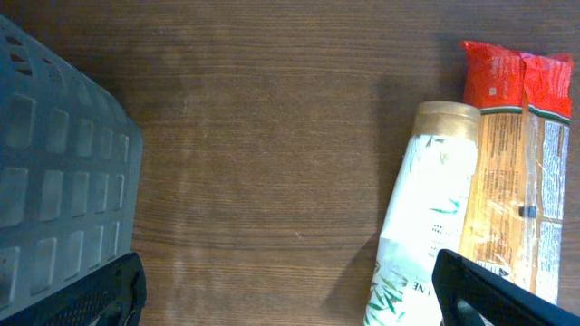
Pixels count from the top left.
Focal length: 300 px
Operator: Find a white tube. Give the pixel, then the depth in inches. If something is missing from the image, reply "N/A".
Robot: [426, 217], 9 inches
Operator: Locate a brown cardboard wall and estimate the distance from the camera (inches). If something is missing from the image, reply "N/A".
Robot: N/A
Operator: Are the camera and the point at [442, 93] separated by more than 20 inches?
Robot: nope
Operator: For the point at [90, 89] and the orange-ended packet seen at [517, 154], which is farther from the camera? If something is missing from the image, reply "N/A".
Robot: the orange-ended packet seen at [517, 154]
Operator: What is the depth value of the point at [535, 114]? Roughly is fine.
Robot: 9 inches
